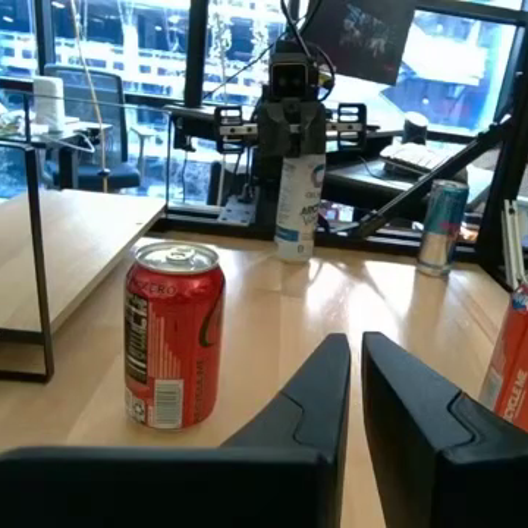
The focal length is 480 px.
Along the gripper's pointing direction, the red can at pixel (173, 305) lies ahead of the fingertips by 16 centimetres.
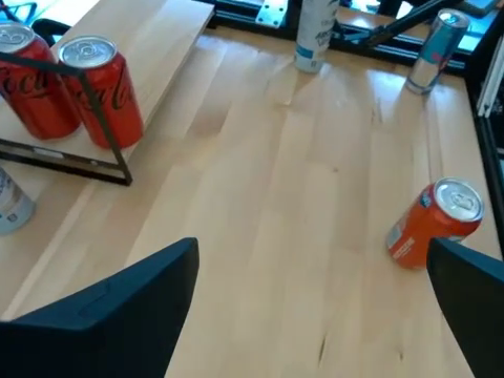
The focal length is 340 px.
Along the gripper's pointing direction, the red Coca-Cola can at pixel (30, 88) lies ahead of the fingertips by 27 centimetres.
